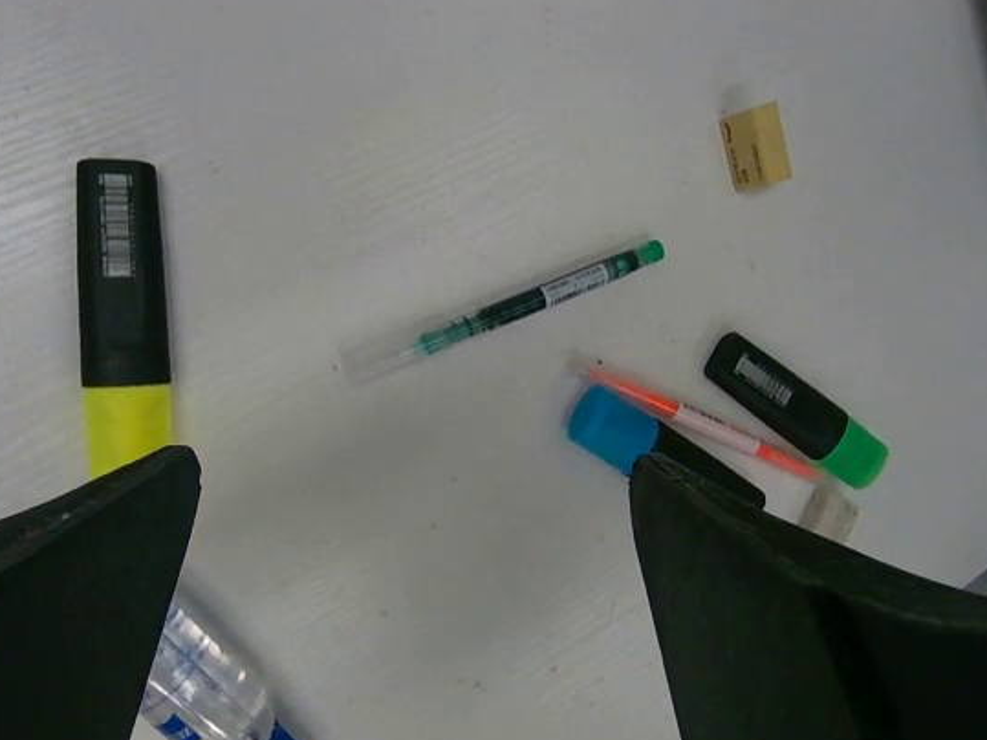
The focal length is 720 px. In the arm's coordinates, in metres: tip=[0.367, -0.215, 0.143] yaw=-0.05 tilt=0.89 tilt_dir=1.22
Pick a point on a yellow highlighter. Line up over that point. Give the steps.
Yellow highlighter: at (119, 224)
Going straight down, the gripper lands at: (307, 413)
Error right in the image ≈ -0.062 m
Error up in the image ≈ 0.062 m
Image right, in the arm's axes = (cos(yaw), sin(yaw)) = (cos(-0.05), sin(-0.05)) = (0.999, -0.050)
Image up, in the arm's axes = (-sin(yaw), cos(yaw)) = (0.050, 0.999)
Move = error right × image right + error up × image up = -0.062 × (0.999, -0.050) + 0.062 × (0.050, 0.999) = (-0.059, 0.065) m
Target = tip + move = (0.367, -0.215) + (-0.059, 0.065) = (0.308, -0.150) m
Distance to move = √((-0.059)² + 0.065²) = 0.088 m
Already lined up (within 0.02 m)? 0.088 ≥ 0.02, so no
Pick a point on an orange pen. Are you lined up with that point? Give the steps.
Orange pen: at (693, 418)
Going straight down, the gripper lands at: (307, 413)
Error right in the image ≈ 0.163 m
Error up in the image ≈ -0.006 m
Image right, in the arm's axes = (cos(yaw), sin(yaw)) = (cos(-0.05), sin(-0.05)) = (0.999, -0.050)
Image up, in the arm's axes = (-sin(yaw), cos(yaw)) = (0.050, 0.999)
Move = error right × image right + error up × image up = 0.163 × (0.999, -0.050) + (-0.006) × (0.050, 0.999) = (0.163, -0.014) m
Target = tip + move = (0.367, -0.215) + (0.163, -0.014) = (0.530, -0.229) m
Distance to move = √(0.163² + (-0.014)²) = 0.164 m
Lined up (within 0.02 m)? 0.164 ≥ 0.02, so no
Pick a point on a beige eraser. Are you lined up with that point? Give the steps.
Beige eraser: at (755, 134)
Going straight down, the gripper lands at: (307, 413)
Error right in the image ≈ 0.178 m
Error up in the image ≈ 0.112 m
Image right, in the arm's axes = (cos(yaw), sin(yaw)) = (cos(-0.05), sin(-0.05)) = (0.999, -0.050)
Image up, in the arm's axes = (-sin(yaw), cos(yaw)) = (0.050, 0.999)
Move = error right × image right + error up × image up = 0.178 × (0.999, -0.050) + 0.112 × (0.050, 0.999) = (0.183, 0.103) m
Target = tip + move = (0.367, -0.215) + (0.183, 0.103) = (0.550, -0.112) m
Distance to move = √(0.183² + 0.103²) = 0.210 m
Lined up (within 0.02 m)? 0.210 ≥ 0.02, so no
